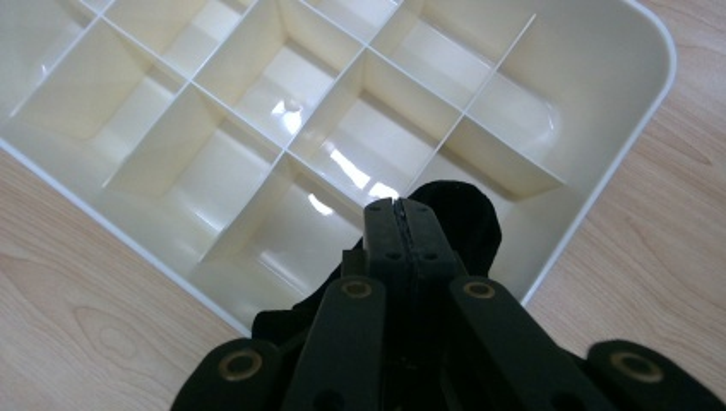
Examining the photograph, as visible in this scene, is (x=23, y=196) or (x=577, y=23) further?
(x=23, y=196)

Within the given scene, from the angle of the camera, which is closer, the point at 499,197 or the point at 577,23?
the point at 577,23

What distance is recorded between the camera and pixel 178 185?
0.22 metres

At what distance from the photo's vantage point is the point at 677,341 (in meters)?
0.21

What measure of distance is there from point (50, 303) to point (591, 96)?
321 millimetres

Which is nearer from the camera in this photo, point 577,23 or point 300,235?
point 577,23

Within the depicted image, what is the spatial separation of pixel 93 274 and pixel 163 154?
0.09 m

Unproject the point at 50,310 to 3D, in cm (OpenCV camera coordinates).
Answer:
(-17.8, 6.1, 21.1)

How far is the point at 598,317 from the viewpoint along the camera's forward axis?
212 millimetres

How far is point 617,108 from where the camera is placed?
17.1 cm

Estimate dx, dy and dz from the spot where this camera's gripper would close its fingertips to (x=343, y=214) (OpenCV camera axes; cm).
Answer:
(-2.0, -0.1, 10.3)

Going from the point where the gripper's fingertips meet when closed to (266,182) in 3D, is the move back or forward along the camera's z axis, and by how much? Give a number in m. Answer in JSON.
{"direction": "forward", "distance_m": 0.062}

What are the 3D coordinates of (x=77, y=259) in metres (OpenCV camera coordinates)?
(-0.165, 0.032, 0.215)

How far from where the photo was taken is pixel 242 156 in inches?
8.66

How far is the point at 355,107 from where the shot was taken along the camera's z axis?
0.22 meters

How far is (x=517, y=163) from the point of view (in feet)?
0.59

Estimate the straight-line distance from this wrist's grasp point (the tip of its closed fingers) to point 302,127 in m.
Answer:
0.08

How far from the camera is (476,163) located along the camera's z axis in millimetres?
213

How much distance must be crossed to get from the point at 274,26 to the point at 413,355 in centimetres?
19.3

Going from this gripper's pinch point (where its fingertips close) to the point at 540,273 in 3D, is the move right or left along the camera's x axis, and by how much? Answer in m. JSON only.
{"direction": "right", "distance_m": 0.057}

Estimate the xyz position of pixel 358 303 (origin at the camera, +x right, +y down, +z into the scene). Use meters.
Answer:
(-0.001, 0.018, 0.066)

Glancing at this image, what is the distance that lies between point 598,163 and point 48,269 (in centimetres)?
29.2

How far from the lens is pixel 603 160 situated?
0.499 feet

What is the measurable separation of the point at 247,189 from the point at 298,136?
60 millimetres

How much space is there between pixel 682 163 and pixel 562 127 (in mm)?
78
